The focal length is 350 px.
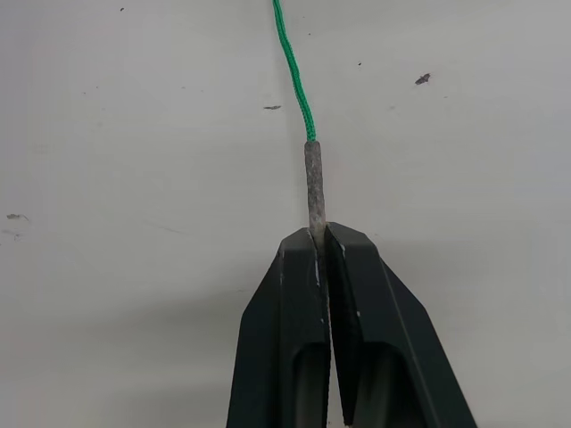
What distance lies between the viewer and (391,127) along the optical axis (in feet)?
0.422

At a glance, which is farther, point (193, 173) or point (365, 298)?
point (193, 173)

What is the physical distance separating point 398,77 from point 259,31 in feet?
0.187

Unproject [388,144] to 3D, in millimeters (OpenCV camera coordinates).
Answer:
(37, -25, 126)

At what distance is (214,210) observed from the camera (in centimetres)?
11.8

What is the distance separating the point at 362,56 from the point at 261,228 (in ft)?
0.260

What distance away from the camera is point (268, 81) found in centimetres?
13.0

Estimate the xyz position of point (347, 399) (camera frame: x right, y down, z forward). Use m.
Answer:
(0.012, 0.037, 0.069)

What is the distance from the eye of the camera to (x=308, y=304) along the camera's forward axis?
65 millimetres

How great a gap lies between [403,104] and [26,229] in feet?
0.463

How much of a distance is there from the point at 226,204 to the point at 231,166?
1.4 centimetres

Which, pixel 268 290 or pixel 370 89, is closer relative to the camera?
pixel 268 290

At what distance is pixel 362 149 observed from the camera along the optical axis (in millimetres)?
124

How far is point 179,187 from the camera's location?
120 millimetres

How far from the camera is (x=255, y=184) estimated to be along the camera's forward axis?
12.0 centimetres

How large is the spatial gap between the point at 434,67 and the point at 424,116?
0.024m

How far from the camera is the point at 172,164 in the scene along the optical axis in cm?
12.2

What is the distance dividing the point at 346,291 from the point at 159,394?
0.065m

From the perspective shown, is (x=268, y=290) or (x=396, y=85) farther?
(x=396, y=85)

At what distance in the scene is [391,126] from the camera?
0.423 feet

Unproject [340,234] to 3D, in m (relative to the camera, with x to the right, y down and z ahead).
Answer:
(0.013, 0.006, 0.085)
